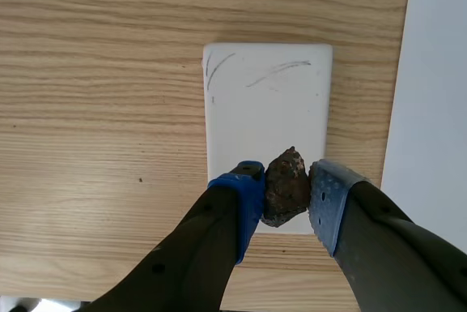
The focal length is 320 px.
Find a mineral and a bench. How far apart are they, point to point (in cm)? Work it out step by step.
Mineral: at (286, 185), depth: about 13.2 cm
Bench: at (93, 96), depth: about 17.0 cm
Gap in the image plane: about 11.1 cm
Depth gap = 17.0 - 13.2 = 3.8 cm
Distance = sqrt(gap in the image plane^2 + depth gap^2) = sqrt(11.1^2 + 3.8^2) = 11.7 cm
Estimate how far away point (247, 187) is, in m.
0.116
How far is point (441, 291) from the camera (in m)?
0.069
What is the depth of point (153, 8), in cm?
15.4
